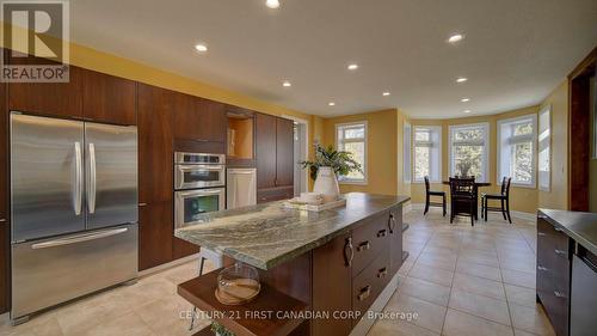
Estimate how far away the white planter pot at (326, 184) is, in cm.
218.2
